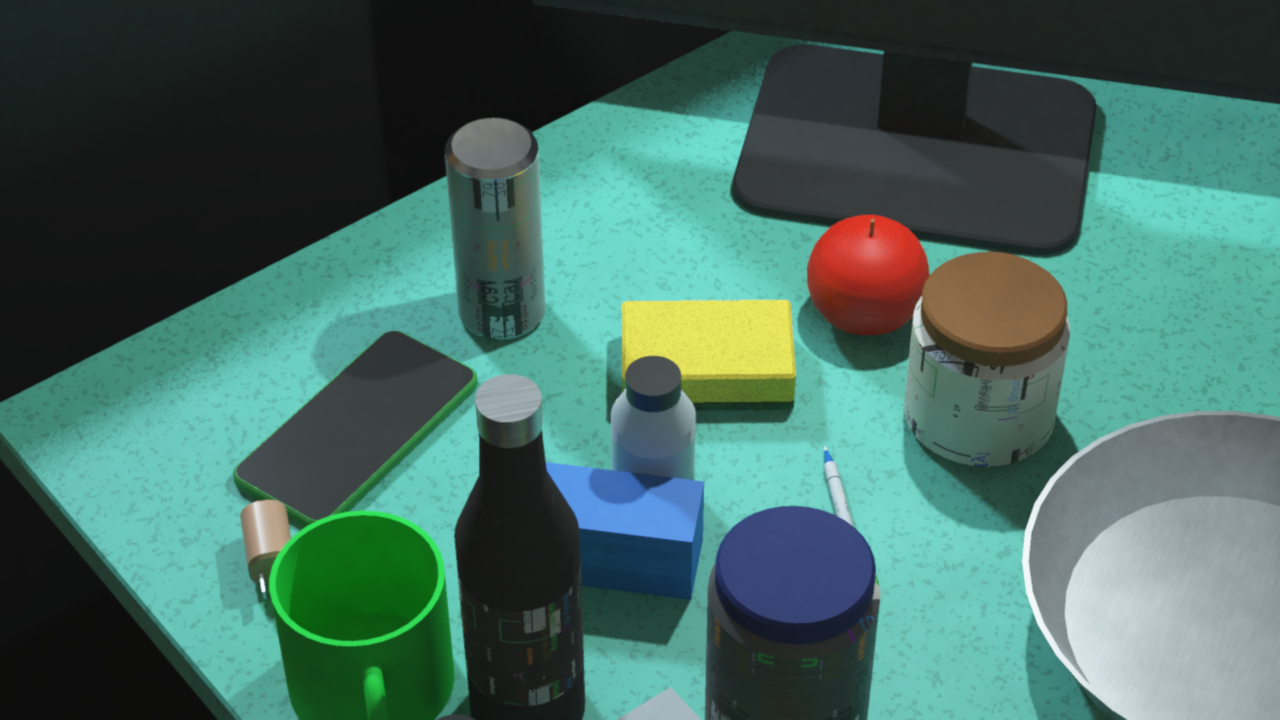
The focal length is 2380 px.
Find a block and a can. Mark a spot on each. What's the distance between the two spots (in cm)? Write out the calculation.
Block: pixel (635, 529), depth: about 125.9 cm
Can: pixel (496, 227), depth: about 135.8 cm
Difference across the image: about 18.3 cm
Depth difference = 135.8 - 125.9 = 9.9 cm
Straight-line distance = sqrt(difference across the image^2 + depth difference^2) = sqrt(18.3^2 + 9.9^2) = 20.8 cm
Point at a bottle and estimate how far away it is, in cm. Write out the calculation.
Location: (653, 422)
Opposite edges: (652, 474), (654, 355)
Span in pixels = sqrt((654 - 652)^2 + (474 - 355)^2) = 119 px
Physical span: about 6.5 cm
Depth = focal length * physical span / span in pixels = 2380 * 6.5 / 119 = 130.0 cm
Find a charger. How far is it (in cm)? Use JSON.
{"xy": [263, 537], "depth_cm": 128.4}
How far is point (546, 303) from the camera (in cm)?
145.0
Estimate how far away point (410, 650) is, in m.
1.179
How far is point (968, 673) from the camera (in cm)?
125.1
